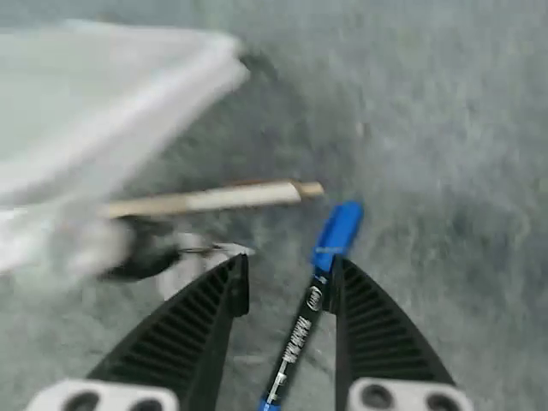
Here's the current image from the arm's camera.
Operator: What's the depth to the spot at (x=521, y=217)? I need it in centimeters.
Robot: 20.1 cm
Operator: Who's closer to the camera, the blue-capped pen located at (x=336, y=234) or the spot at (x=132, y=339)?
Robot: The spot at (x=132, y=339)
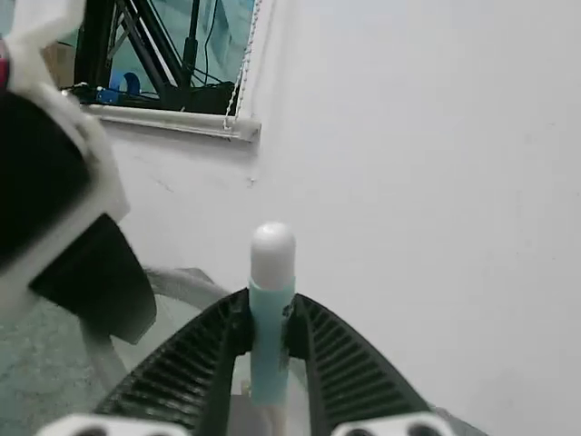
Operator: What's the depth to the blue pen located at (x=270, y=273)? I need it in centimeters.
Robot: 11.8 cm
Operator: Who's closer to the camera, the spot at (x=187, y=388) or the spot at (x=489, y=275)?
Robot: The spot at (x=187, y=388)
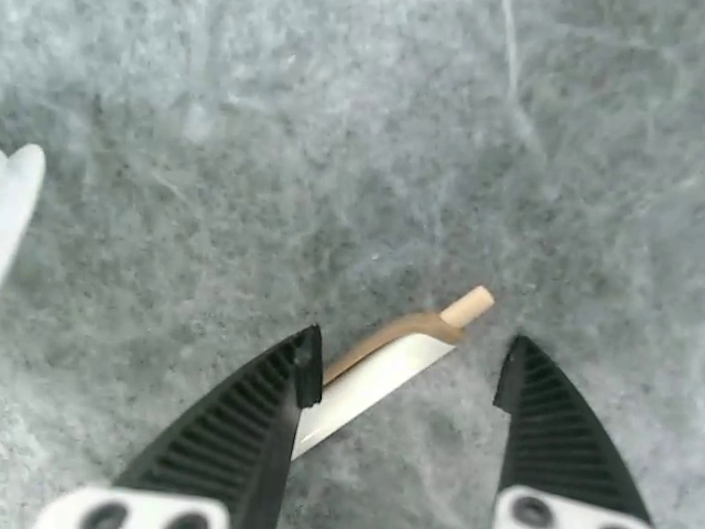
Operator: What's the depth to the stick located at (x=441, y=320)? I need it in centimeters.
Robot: 11.9 cm
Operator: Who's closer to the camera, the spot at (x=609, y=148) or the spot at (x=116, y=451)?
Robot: The spot at (x=609, y=148)
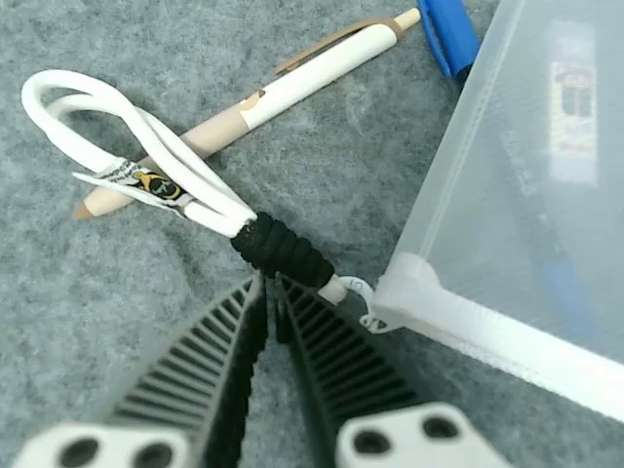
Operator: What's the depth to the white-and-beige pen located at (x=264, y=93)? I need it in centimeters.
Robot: 18.7 cm
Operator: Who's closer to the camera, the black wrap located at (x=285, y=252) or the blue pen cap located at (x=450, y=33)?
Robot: The black wrap
